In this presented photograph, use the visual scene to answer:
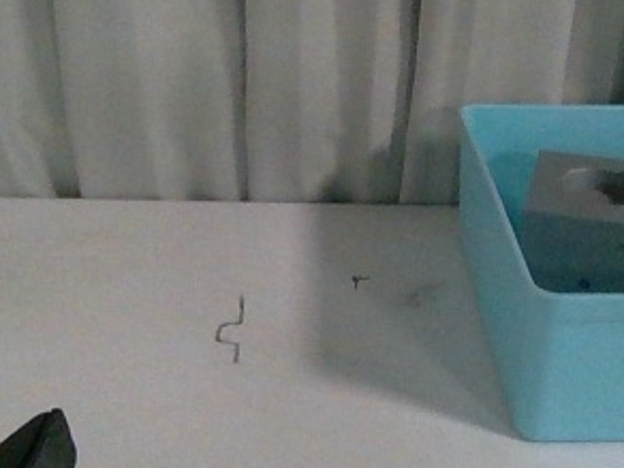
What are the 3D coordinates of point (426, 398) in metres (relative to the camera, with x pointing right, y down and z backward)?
(0.066, 0.095, -0.491)

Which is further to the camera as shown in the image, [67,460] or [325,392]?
[325,392]

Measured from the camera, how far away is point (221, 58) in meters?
0.61

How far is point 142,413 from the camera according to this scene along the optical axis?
0.48m

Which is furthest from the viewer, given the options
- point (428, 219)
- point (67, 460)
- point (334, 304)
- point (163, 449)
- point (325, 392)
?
point (428, 219)

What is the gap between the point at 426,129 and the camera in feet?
2.08

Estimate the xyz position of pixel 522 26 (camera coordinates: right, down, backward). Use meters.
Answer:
(0.146, -0.143, -0.590)

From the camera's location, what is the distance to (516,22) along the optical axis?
1.924 ft

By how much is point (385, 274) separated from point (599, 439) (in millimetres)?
193

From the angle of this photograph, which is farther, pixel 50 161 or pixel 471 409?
pixel 50 161

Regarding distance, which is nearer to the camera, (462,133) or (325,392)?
(325,392)

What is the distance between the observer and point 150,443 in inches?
18.08

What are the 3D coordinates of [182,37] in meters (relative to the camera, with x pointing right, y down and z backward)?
(-0.090, -0.137, -0.597)

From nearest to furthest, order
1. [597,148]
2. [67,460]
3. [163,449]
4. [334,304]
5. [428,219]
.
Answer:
[67,460] → [163,449] → [334,304] → [597,148] → [428,219]

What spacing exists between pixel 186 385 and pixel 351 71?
0.848 feet

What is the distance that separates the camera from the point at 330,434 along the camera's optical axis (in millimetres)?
466

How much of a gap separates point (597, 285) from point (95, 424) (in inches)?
12.06

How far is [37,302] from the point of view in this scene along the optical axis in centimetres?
56.7

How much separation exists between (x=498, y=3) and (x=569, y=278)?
0.19 m

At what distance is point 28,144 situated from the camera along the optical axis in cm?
65.6

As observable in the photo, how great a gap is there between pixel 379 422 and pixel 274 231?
0.21m

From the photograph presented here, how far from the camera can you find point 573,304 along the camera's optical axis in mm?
398

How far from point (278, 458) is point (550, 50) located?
34.6 cm
